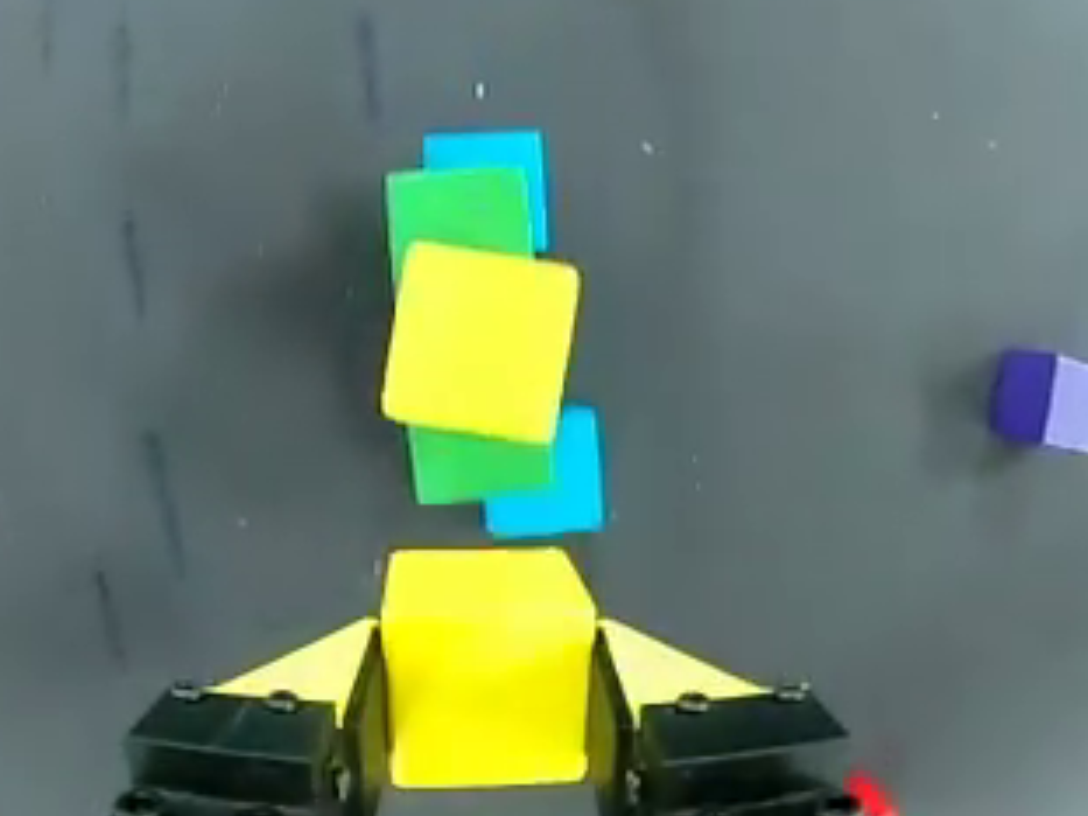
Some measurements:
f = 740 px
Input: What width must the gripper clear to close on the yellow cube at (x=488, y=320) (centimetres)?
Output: 3.0 cm.
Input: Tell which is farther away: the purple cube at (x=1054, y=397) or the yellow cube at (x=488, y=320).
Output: The purple cube.
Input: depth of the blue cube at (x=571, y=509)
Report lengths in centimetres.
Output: 18.6 cm.
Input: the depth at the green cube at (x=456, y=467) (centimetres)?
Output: 15.6 cm.
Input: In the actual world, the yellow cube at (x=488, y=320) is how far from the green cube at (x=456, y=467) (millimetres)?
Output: 43 mm.
